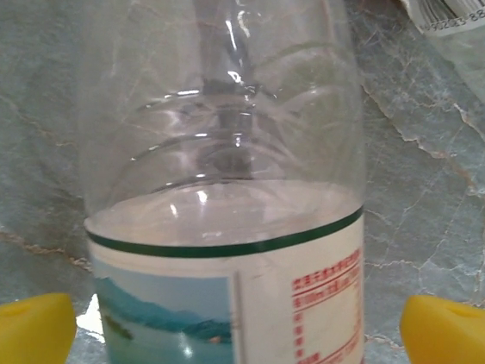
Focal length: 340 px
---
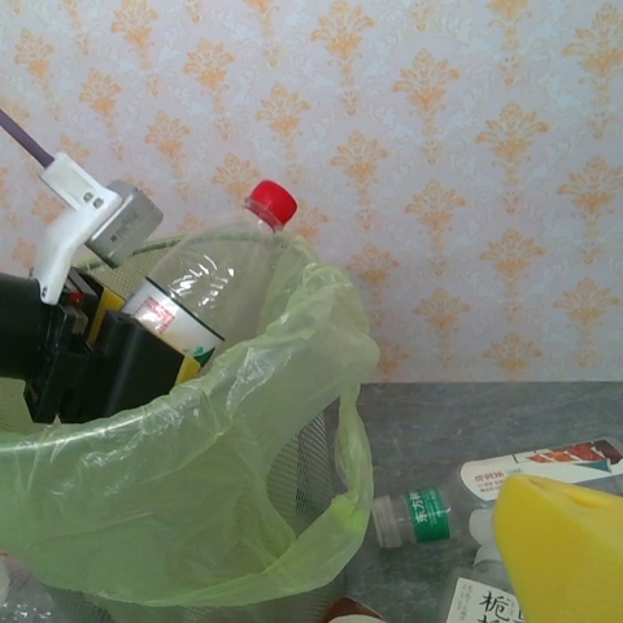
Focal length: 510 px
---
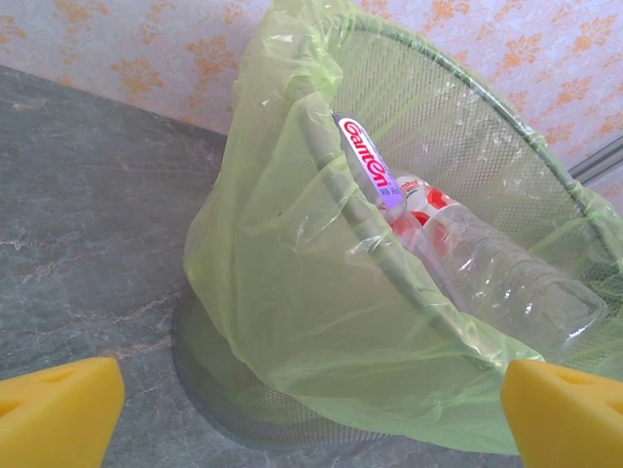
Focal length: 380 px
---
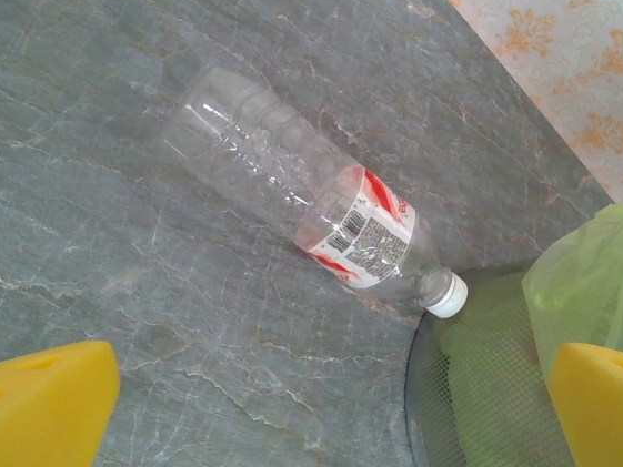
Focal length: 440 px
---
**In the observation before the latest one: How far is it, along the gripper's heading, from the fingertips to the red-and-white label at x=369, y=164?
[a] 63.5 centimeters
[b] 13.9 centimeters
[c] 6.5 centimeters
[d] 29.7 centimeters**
[b]

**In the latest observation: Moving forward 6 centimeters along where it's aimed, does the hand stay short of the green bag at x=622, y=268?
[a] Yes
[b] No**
[a]

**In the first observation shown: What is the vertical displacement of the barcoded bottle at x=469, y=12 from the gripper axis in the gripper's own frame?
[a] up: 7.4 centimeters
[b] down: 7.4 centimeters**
[a]

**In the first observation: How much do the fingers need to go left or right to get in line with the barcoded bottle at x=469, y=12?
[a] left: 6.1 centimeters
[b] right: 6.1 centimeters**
[b]

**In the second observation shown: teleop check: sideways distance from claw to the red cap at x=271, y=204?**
right: 2.0 centimeters

